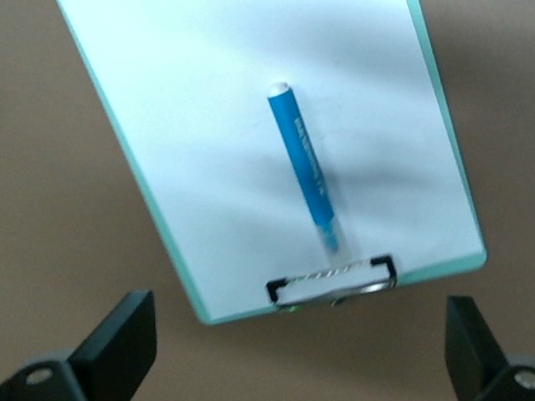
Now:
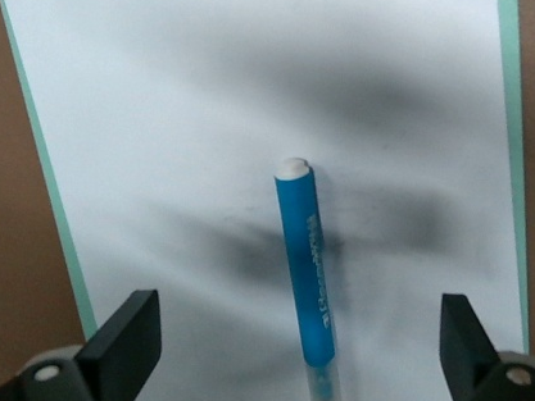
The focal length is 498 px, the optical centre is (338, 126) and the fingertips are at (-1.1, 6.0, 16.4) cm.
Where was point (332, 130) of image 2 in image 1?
[300, 58]
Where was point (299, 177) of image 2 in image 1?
[282, 93]
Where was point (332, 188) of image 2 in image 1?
[308, 99]
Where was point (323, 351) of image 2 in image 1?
[325, 213]
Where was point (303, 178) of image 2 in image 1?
[285, 94]
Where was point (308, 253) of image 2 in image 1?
[300, 143]
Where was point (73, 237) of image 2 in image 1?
[143, 171]
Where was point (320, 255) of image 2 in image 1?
[308, 145]
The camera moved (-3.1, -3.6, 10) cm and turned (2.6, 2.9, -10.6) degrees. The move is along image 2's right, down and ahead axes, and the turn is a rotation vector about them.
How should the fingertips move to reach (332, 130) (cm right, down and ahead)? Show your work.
In image 1: (300, 58)
Lens distortion: small
With the camera's turn undone = (300, 58) rotated by (-2.6, -2.9, 10.6) degrees = (286, 72)
Shift in y = 72 - 130 = -58 px
Pixels from centre = 72 - 126 = -54 px
Depth = (focal length * move down - pixels from centre * move ahead) / shift = (498 * (-3.6) - (-54) * 10) / (-58) = (-1792.8 - (-540)) / (-58) = -1252.8 / (-58) = 21.6 cm
Right of the camera = (x - centre x) * depth / focal length = (332 - 338) * 21.6 / 498 = -0.3 cm
Down from the camera = (y - centre y) * depth / focal length = (130 - 126) * 21.6 / 498 = 0.2 cm
From the fingertips = (right, down, depth) - fingertips = (-0.3, 0.2, 21.6) - (-1.1, 6.0, 16.4) = (0.8, -5.8, 5.2) cm
Would the fingertips close on that exact spot? no
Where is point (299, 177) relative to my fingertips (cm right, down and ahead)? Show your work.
In image 1: (282, 93)
Lens distortion: small
With the camera's turn undone = (282, 93) rotated by (-2.6, -2.9, 10.6) degrees = (262, 103)
Shift in y = 103 - 177 = -74 px
Pixels from centre = 103 - 126 = -23 px
Depth = (focal length * move down - pixels from centre * move ahead) / shift = (498 * (-3.6) - (-23) * 10) / (-74) = (-1792.8 - (-230)) / (-74) = -1562.8 / (-74) = 21.1 cm
Right of the camera = (x - centre x) * depth / focal length = (299 - 338) * 21.1 / 498 = -1.7 cm
Down from the camera = (y - centre y) * depth / focal length = (177 - 126) * 21.1 / 498 = 2.2 cm
From the fingertips = (right, down, depth) - fingertips = (-1.7, 2.2, 21.1) - (-1.1, 6.0, 16.4) = (-0.6, -3.8, 4.7) cm
Would the fingertips close on that exact spot? no
